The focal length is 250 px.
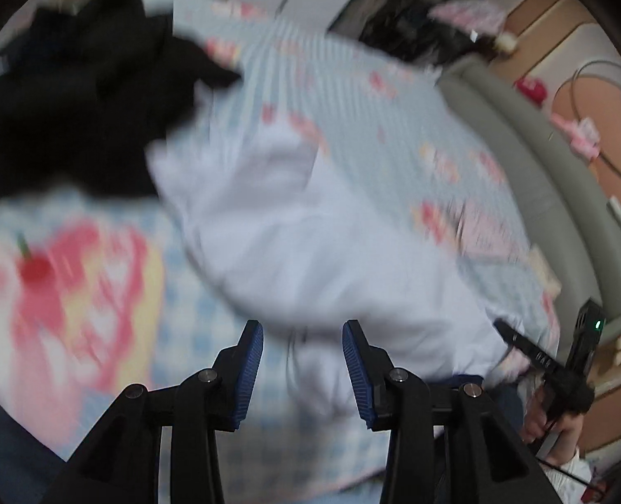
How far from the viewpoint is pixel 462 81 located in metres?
1.006

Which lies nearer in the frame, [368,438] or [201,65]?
[368,438]

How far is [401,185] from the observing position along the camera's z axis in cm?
47.3

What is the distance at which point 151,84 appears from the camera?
16.4 cm

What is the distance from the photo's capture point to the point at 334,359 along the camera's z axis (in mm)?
193

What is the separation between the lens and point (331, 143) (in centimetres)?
40.9

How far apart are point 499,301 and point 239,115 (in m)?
0.584

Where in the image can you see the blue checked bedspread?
(389, 124)

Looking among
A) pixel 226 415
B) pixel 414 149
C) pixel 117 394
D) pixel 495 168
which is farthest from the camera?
pixel 495 168

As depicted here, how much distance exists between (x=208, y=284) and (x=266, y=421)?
117 mm

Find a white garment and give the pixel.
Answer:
(307,244)

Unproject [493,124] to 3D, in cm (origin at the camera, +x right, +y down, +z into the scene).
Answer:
(85.5, -60.1, 84.0)

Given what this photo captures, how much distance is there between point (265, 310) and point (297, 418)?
94 mm

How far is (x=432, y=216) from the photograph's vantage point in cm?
49.0

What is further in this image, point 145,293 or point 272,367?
point 272,367

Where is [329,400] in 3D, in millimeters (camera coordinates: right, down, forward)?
(17, 123, 184)

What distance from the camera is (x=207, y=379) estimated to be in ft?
0.235

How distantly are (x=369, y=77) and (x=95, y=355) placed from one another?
3.219ft

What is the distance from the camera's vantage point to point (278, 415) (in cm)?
16.6
